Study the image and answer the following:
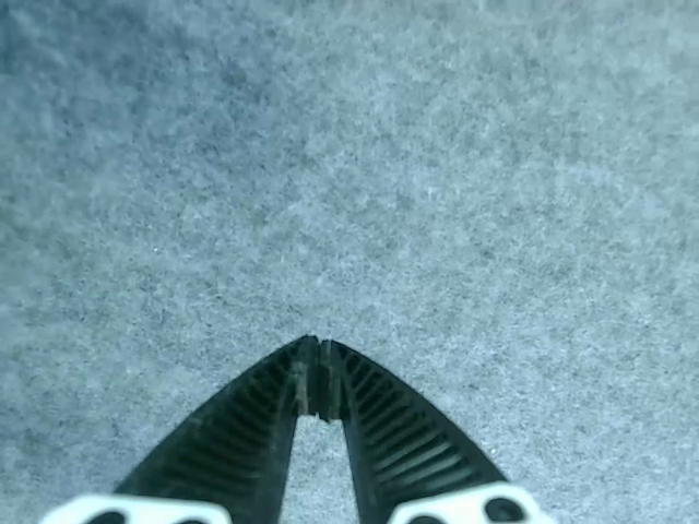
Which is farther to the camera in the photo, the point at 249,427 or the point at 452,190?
the point at 452,190

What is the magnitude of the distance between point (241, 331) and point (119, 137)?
0.254 feet

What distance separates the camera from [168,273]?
17.4 centimetres

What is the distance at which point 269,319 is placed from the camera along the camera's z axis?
18.1 cm

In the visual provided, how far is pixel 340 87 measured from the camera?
0.160 metres

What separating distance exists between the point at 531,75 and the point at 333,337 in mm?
114

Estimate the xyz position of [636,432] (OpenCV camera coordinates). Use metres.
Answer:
(0.115, 0.071, 0.206)

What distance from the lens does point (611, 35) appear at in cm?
16.2

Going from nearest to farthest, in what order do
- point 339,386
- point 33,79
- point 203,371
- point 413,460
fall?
point 413,460 → point 339,386 → point 33,79 → point 203,371

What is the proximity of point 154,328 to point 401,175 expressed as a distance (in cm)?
10.4

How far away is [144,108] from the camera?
6.23 inches

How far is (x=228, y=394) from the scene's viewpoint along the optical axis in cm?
10.3

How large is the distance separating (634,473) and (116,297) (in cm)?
22.1

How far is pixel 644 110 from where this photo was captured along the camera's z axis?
0.169 metres

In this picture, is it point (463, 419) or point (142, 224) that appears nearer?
point (142, 224)

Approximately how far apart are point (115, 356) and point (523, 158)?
16.2cm

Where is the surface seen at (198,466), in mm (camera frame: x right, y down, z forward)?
(-28, 35, 84)

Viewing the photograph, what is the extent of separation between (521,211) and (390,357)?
73 millimetres

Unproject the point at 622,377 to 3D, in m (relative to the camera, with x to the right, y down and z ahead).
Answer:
(0.104, 0.046, 0.199)

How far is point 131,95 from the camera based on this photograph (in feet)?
0.515

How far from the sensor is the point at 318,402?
0.385 feet

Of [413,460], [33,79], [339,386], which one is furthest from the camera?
[33,79]

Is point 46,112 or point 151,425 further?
point 151,425
